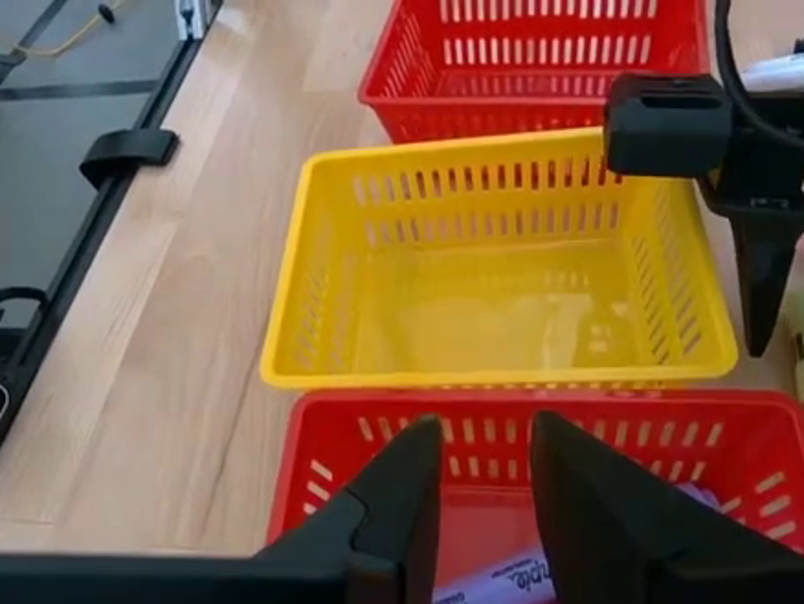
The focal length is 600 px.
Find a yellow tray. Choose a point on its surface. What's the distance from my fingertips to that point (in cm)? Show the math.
Where the fingertips would meet: at (483, 434), depth ≈ 10.9 cm
Yellow tray: at (491, 267), depth ≈ 27.7 cm
Forward = object depth - fingertip depth = 27.7 - 10.9 = 16.8 cm
Right of the fingertips ≈ 2.0 cm
Down from the fingertips ≈ -4.9 cm
Distance = √(forward² + right² + down²) = √(16.8² + 2.0² + (-4.9)²) = 17.6 cm
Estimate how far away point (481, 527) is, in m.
0.214
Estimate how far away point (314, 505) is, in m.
0.190
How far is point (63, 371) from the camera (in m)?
0.284
